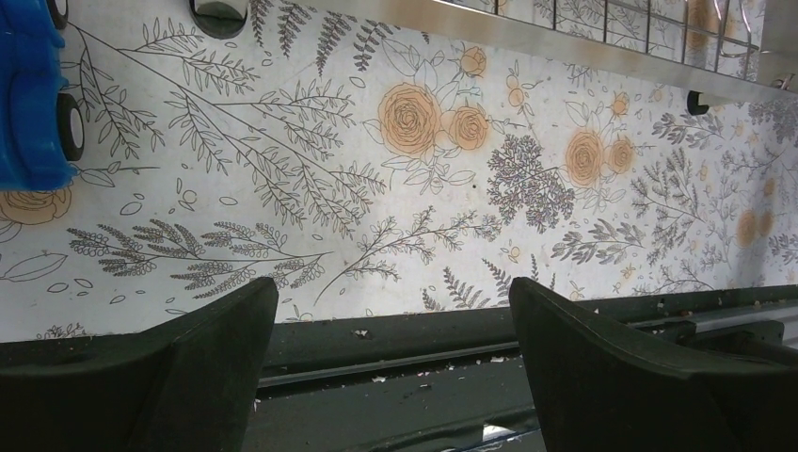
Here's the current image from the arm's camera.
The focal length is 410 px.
Q: tool tip to the blue toy car seen at <39, 113>, distance please
I need it in cm. No need to be exact. Answer in JSON.
A: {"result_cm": 13}
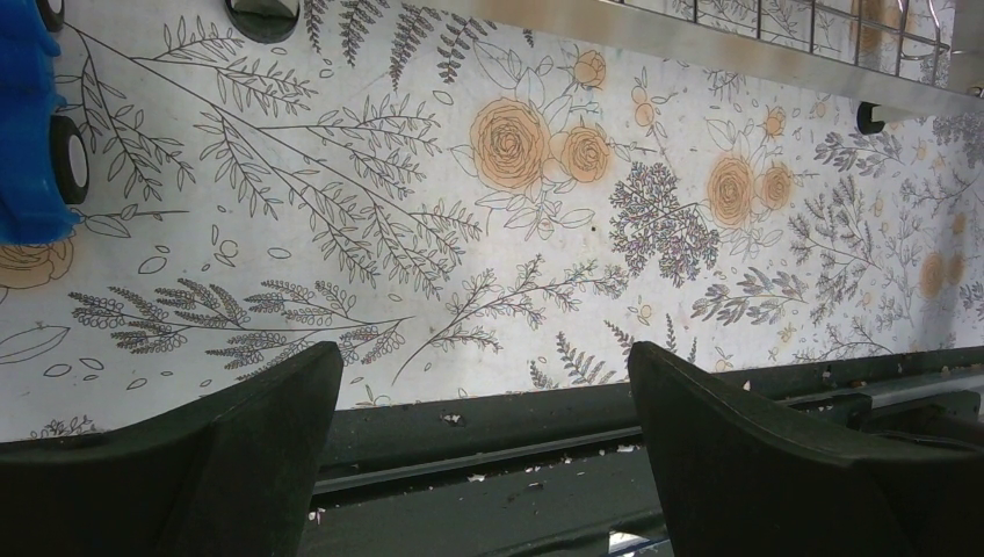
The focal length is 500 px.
Q: tool tip to the blue toy car seen at <42, 147>, distance please
I need it in cm. No need to be exact. Answer in JSON.
A: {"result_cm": 13}
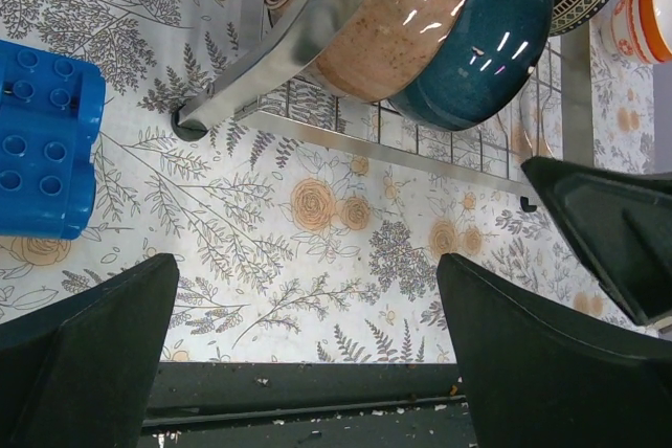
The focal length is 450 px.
Q: tool tip to the blue toy car seen at <25, 178>, distance please
I need it in cm. No need to be exact. Answer in JSON.
A: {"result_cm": 14}
